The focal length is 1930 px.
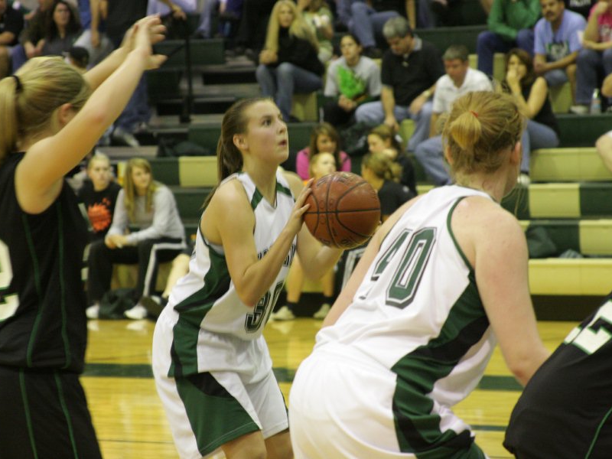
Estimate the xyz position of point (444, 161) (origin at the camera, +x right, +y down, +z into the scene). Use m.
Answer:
(0.33, -0.16, 4.59)

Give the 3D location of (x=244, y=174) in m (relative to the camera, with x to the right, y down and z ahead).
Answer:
(-0.20, -0.18, 6.39)

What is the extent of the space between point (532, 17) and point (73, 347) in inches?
586

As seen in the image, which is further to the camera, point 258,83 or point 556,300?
point 258,83

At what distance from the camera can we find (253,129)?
643cm

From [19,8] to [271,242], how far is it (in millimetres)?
19336

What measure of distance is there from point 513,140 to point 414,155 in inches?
564

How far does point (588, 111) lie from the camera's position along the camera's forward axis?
61.4 feet

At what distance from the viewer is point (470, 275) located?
403 cm

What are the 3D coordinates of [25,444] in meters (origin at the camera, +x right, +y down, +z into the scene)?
(-0.67, 0.52, 4.63)

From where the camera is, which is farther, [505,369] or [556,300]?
[556,300]

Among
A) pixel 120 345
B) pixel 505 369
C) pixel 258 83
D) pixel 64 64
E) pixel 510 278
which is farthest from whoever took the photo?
pixel 258 83

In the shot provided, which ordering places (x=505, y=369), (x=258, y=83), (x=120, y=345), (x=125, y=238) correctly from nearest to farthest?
(x=505, y=369) < (x=120, y=345) < (x=125, y=238) < (x=258, y=83)

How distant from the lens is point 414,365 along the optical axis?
13.4 feet

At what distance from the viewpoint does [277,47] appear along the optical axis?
791 inches

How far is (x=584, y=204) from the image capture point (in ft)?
56.7

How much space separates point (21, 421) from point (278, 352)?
351 inches

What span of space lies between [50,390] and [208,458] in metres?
1.81

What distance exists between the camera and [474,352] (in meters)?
4.17

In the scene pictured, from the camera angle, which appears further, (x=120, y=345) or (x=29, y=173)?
(x=120, y=345)

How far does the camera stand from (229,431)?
592cm

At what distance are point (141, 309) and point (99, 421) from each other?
744cm

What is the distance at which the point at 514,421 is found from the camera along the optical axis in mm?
4061
